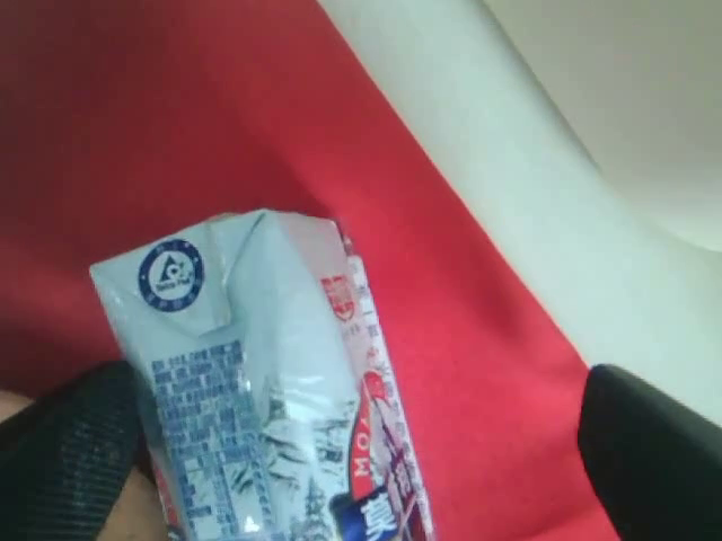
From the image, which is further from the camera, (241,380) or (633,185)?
(633,185)

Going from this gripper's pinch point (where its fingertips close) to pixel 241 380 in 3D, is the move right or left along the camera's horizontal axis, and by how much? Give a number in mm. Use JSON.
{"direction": "left", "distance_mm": 20}

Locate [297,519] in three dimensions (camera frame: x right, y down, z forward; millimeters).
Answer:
(-11, 47, 97)

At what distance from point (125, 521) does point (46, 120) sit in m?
0.103

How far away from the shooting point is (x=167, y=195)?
0.146m

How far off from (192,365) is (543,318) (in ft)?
0.296

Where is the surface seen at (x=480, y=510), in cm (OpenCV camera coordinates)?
(3.1, 6.7, 14.3)

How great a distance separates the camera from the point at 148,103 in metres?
0.147

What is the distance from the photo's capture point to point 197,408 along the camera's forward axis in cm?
10.0

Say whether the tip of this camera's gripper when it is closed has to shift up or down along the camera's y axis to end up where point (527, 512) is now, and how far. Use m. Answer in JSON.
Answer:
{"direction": "down", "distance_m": 0.035}

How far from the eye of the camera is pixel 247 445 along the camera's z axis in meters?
0.099

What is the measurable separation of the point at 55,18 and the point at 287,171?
0.073m

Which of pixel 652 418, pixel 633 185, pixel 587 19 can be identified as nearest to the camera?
pixel 652 418

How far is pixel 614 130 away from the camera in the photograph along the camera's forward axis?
0.134 m

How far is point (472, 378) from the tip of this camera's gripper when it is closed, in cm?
3.8

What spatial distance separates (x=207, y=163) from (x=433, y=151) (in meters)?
0.062

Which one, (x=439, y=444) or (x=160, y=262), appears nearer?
(x=160, y=262)

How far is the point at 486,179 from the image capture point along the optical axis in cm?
15.6

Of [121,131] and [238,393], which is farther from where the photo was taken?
[121,131]

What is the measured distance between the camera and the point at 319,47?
0.149m

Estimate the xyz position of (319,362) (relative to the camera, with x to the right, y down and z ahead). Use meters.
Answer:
(-0.007, 0.021, 0.103)

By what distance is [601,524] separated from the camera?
143 mm

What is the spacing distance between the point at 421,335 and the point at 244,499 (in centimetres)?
6.2

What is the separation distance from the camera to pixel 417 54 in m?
0.158

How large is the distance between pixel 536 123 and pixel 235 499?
0.122 meters

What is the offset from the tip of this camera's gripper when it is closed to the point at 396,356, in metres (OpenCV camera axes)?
(0.010, -0.004, 0.024)

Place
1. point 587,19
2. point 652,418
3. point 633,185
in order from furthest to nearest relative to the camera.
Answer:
point 633,185 → point 587,19 → point 652,418
